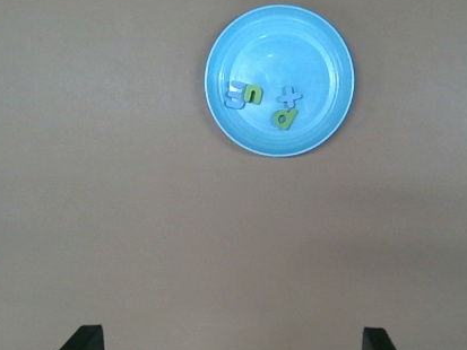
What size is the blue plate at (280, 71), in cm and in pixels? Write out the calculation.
Physical size: about 19.8 cm
Edge pixels: (279, 6), (279, 156)
Size in pixels = 156 - 6 = 150 px
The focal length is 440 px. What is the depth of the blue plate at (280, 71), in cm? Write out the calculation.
Distance = focal length * physical size / size in pixels = 440 * 19.8 / 150 = 58.1 cm
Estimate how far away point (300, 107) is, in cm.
60.1
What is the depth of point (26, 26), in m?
0.604
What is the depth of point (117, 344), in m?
0.660
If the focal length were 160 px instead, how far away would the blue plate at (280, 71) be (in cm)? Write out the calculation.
Distance = focal length * physical size / size in pixels = 160 * 19.8 / 150 = 21.1 cm
